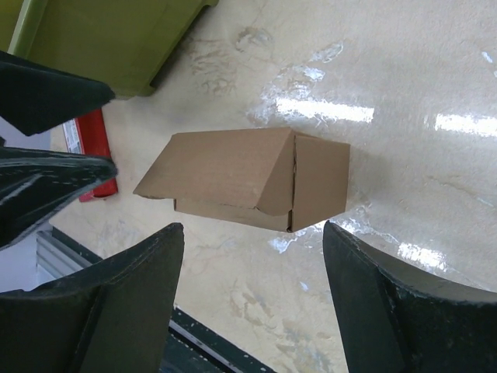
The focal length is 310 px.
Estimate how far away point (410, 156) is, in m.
0.238
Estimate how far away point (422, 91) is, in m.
0.230
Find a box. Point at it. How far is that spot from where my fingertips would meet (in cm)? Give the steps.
Where the fingertips would meet: pixel (251, 228), depth ~ 14.9 cm
Box: pixel (278, 179), depth ~ 17.1 cm
Ahead = object depth - fingertip depth = 17.1 - 14.9 = 2.2 cm
Right of the fingertips ~ 1.5 cm
Down from the fingertips ~ -2.5 cm
Straight-line distance = sqrt(ahead**2 + right**2 + down**2) = sqrt(2.2**2 + 1.5**2 + (-2.5)**2) = 3.7 cm
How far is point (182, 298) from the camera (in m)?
0.409
